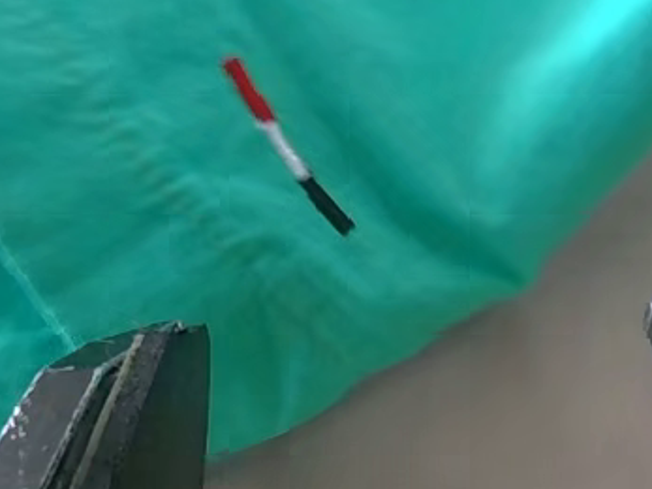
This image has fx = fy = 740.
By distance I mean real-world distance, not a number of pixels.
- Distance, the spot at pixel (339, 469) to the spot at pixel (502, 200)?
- 2.3 inches.
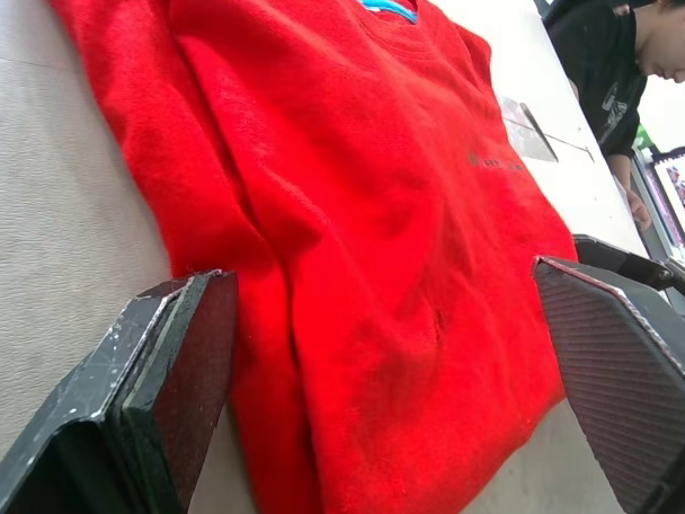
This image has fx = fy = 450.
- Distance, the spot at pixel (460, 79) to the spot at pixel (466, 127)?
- 1.2 inches.
